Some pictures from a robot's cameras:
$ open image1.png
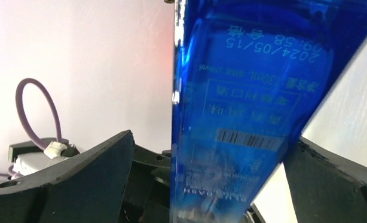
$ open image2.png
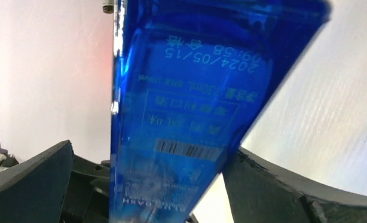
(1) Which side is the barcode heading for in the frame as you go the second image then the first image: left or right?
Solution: right
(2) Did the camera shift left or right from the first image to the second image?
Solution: right
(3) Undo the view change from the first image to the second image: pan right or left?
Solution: left
